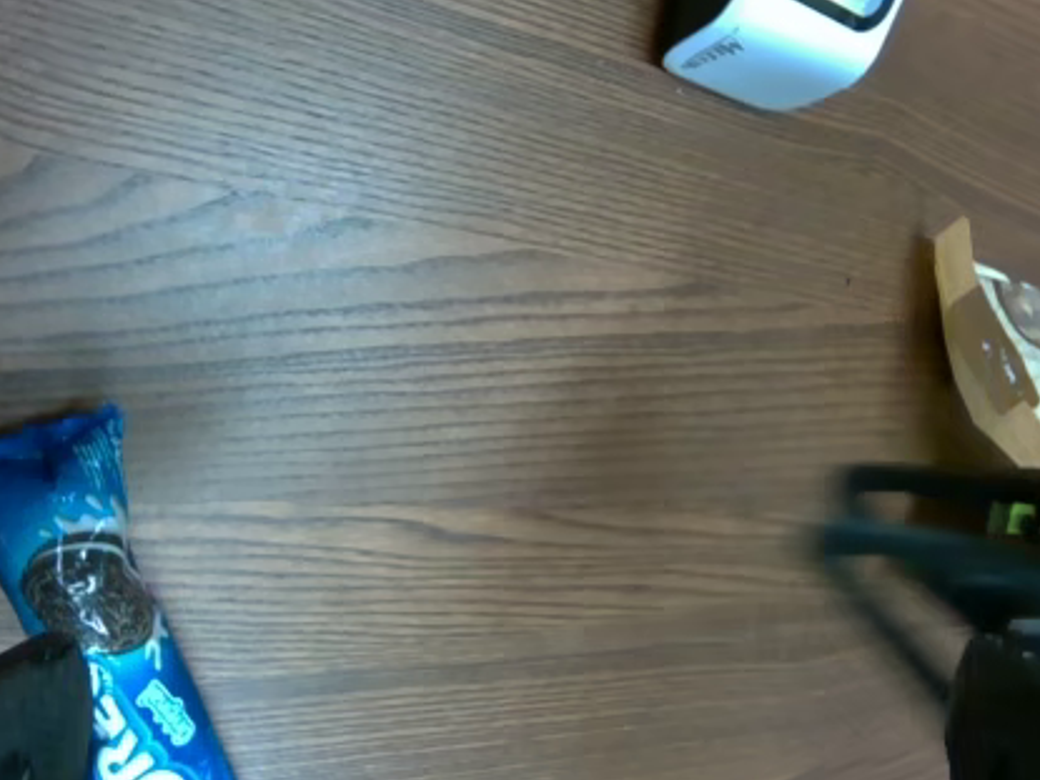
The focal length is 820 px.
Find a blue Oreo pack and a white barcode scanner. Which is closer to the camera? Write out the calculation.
Blue Oreo pack: pixel (33, 485), depth ≈ 26.0 cm
White barcode scanner: pixel (785, 1), depth ≈ 34.1 cm
Depths: 26.0 < 34.1
Closer to the camera: blue Oreo pack
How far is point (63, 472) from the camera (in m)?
0.264
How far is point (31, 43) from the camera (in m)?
0.270
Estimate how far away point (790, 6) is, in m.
0.343
